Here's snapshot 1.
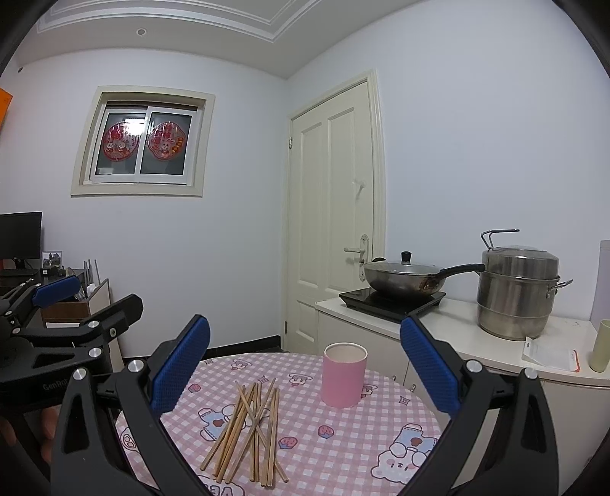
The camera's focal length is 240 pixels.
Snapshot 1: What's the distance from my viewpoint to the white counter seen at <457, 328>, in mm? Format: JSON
{"estimate_mm": 552}
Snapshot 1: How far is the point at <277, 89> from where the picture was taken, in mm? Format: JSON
{"estimate_mm": 1845}
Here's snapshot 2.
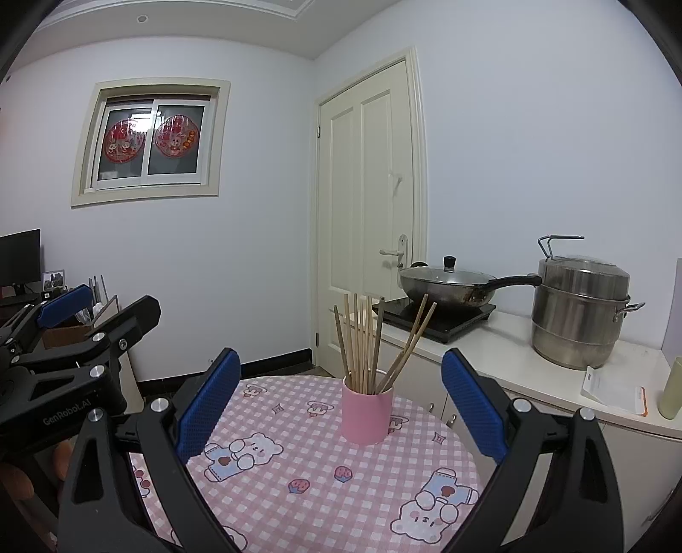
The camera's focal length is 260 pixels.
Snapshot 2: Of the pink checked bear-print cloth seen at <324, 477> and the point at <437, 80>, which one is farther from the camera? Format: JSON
{"estimate": "point at <437, 80>"}
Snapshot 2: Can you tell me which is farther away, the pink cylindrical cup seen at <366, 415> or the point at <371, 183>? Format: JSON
{"estimate": "point at <371, 183>"}
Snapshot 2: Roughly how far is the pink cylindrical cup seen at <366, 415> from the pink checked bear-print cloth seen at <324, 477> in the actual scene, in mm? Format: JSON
{"estimate_mm": 116}
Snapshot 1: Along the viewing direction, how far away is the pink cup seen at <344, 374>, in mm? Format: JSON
{"estimate_mm": 359}
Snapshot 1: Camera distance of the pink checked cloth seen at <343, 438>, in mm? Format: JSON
{"estimate_mm": 281}
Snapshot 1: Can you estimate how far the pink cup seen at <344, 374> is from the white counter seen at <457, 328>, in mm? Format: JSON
{"estimate_mm": 424}
